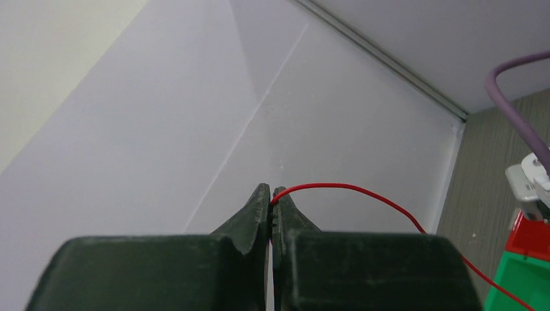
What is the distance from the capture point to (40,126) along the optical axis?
1.877ft

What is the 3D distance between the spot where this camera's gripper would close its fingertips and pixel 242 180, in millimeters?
518

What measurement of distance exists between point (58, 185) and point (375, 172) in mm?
740

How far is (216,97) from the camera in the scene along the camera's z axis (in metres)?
0.684

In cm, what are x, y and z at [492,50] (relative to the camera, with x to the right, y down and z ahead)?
(53.2, -26.2, 67.6)

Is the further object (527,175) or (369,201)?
(369,201)

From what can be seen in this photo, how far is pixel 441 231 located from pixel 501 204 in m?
0.157

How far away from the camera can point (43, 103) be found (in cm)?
60.9

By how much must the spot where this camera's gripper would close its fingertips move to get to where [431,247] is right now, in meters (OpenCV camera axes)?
(0.021, -0.007, -0.116)

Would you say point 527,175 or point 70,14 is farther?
point 70,14

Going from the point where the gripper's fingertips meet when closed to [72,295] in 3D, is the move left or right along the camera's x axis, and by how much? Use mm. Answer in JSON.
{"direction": "left", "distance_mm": 20}

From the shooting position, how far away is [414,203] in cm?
77.9

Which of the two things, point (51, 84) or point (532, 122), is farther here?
point (532, 122)

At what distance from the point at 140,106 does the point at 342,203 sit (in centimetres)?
53.7

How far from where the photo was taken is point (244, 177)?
0.663 m

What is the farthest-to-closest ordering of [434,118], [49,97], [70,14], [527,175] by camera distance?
[434,118], [70,14], [49,97], [527,175]

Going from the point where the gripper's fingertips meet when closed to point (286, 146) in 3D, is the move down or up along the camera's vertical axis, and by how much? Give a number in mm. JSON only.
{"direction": "up", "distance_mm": 44}

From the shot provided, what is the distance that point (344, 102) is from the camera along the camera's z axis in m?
0.781

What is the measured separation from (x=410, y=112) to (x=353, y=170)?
0.280 meters

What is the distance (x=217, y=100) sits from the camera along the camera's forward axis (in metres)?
0.683

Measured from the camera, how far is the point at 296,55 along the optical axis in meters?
0.767

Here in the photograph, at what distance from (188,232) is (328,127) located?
1.433 ft

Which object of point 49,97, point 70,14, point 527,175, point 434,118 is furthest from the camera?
point 434,118

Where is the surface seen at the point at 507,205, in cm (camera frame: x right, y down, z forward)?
(51.7, 10.6, 61.5)

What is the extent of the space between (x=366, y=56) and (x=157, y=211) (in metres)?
0.714

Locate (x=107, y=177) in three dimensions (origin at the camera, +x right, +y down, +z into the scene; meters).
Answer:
(-0.351, 0.043, 0.584)

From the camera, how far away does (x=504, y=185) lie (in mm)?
646
